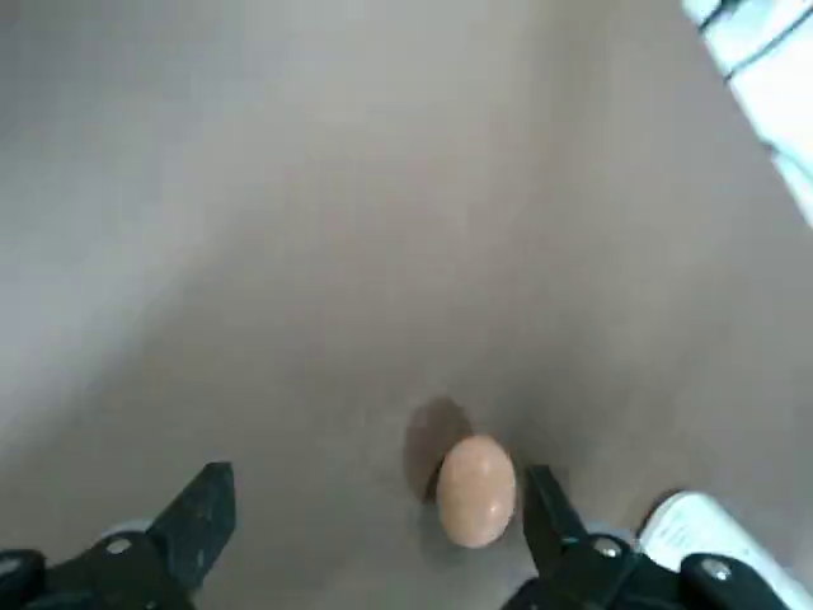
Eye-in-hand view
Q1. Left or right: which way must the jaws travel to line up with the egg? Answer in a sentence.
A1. To center on the egg, the arm must translate right.

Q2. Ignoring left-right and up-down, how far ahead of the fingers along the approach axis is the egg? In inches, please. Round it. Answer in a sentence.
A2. Looking down the gripper's axis, the fingertips are behind the egg by 3 inches.

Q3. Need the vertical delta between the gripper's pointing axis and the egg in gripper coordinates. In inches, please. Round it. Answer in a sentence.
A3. Viewed through the wrist-mounted camera, the egg is displaced vertically from the gripper's boresight by 2 inches down.

